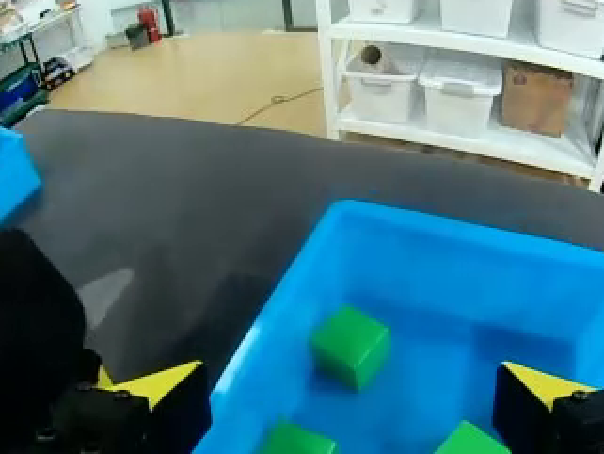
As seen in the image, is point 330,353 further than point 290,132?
No

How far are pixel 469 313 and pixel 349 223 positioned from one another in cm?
8.9

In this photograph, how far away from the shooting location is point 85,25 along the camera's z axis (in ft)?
10.867

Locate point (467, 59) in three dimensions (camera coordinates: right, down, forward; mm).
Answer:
(617, -656, 1345)

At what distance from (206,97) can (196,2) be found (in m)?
1.715

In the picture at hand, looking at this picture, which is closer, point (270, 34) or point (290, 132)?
point (290, 132)

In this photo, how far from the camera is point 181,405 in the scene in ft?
0.306

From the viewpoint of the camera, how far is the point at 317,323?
20.6cm

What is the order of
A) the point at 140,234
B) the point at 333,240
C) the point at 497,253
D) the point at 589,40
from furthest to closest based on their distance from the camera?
the point at 589,40 → the point at 140,234 → the point at 333,240 → the point at 497,253

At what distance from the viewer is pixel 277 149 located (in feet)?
1.324

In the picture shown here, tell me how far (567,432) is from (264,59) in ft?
9.430

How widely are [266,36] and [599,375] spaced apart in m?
3.422

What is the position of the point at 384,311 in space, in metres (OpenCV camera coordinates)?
(0.050, 0.052, 0.235)

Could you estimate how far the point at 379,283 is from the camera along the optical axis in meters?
0.232

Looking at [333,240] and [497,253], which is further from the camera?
[333,240]

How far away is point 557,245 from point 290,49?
2885mm

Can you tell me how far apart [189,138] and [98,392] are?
410mm

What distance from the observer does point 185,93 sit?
2396 mm

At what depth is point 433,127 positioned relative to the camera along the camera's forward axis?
1408mm

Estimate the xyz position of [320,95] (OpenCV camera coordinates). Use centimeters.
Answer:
(8.8, -71.8, 209.2)

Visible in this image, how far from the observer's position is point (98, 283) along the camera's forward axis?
0.300 metres

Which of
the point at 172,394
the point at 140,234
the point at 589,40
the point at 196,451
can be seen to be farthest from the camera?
the point at 589,40

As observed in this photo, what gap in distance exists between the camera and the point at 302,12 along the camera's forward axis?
2968 mm
